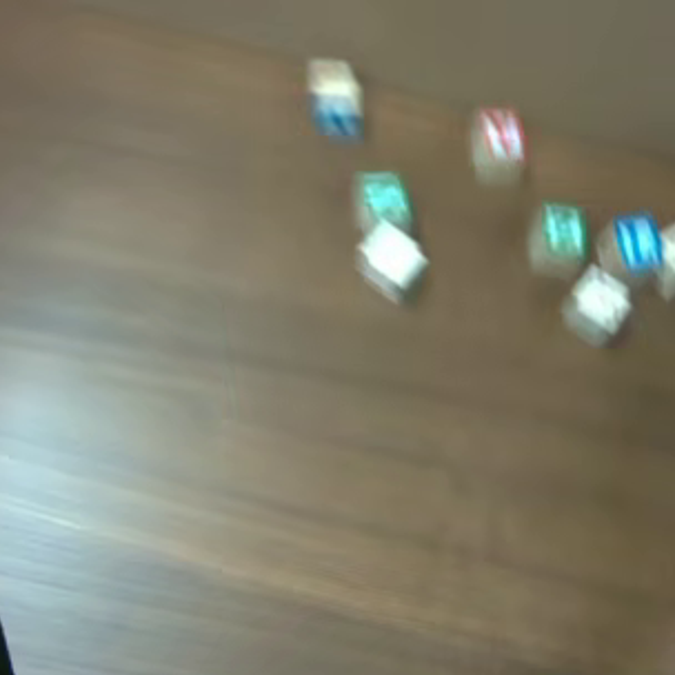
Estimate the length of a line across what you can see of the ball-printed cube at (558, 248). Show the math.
Physical size: about 5.2 cm
Opposite edges: (558, 205), (558, 276)
Size in pixels = 276 - 205 = 71 px
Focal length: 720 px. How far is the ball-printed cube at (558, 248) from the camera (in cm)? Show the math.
Distance = focal length * physical size / size in pixels = 720 * 5.2 / 71 = 52.7 cm
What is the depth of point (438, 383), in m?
0.500
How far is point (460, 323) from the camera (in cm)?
51.8
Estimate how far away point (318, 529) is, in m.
0.457
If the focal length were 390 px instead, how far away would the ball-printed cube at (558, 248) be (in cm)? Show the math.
Distance = focal length * physical size / size in pixels = 390 * 5.2 / 71 = 28.6 cm
